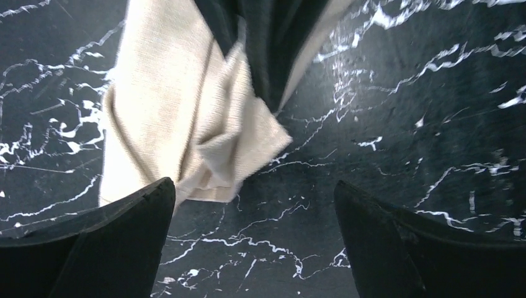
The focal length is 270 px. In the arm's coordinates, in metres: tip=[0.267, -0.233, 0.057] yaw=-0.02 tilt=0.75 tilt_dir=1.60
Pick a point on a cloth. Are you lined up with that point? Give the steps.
Cloth: pixel (170, 60)
Going straight down, the gripper lands at: (257, 168)
Error right in the picture ≈ -0.055 m
Error up in the picture ≈ 0.072 m
Picture right, in the arm's axes = (cos(yaw), sin(yaw)) = (cos(-0.02), sin(-0.02)) = (1.000, -0.020)
Picture up, in the arm's axes = (-sin(yaw), cos(yaw)) = (0.020, 1.000)
Move = error right · picture right + error up · picture up = -0.055 · (1.000, -0.020) + 0.072 · (0.020, 1.000) = (-0.054, 0.073) m
New position = tip + move = (0.267, -0.233) + (-0.054, 0.073) = (0.213, -0.160) m
Length of the move = √((-0.054)² + 0.073²) = 0.091 m
Lined up (within 0.02 m)? 0.091 ≥ 0.02, so no
